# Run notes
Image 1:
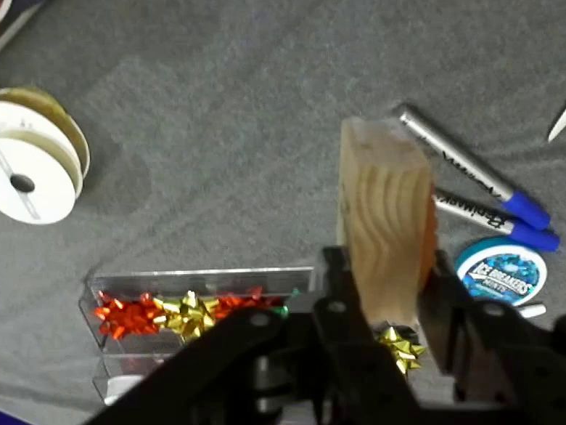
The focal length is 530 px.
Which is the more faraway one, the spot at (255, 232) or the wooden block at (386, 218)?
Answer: the spot at (255, 232)
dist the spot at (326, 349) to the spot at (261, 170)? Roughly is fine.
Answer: roughly 14in
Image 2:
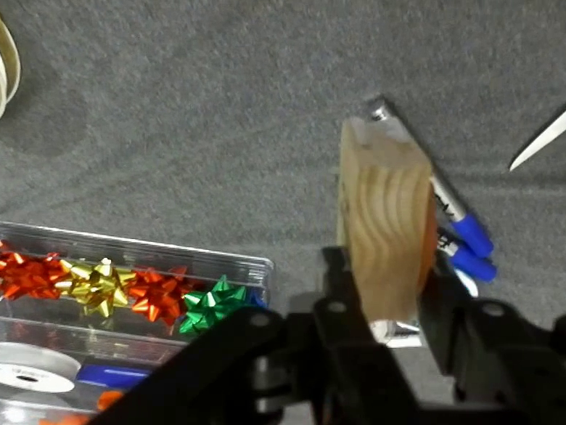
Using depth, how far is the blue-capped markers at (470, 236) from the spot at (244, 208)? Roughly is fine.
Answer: roughly 8in
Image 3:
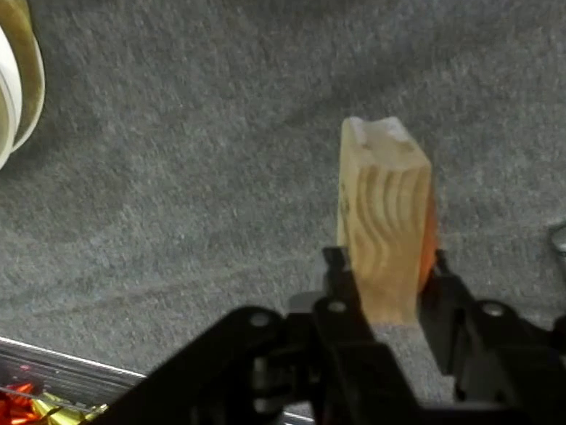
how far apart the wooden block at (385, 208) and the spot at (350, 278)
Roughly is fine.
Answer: roughly 1in
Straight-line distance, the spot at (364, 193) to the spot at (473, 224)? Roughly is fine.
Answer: roughly 5in
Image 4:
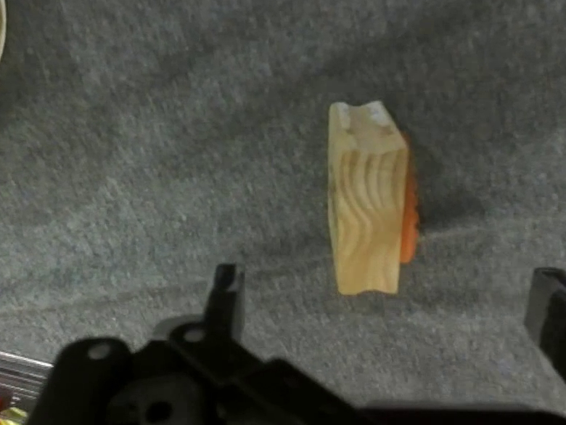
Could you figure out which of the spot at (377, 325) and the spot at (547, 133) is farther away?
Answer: the spot at (377, 325)
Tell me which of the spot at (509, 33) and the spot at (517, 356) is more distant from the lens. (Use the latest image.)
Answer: the spot at (517, 356)
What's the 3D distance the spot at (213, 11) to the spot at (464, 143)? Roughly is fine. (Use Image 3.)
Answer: roughly 5in
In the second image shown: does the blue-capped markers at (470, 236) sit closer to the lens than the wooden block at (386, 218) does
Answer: nope
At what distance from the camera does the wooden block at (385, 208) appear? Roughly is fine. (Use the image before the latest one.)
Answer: roughly 6in
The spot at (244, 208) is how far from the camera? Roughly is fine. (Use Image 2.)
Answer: roughly 18in
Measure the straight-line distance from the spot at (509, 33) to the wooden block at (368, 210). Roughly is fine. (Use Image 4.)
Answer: roughly 3in
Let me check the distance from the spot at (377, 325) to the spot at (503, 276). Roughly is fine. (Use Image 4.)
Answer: roughly 2in
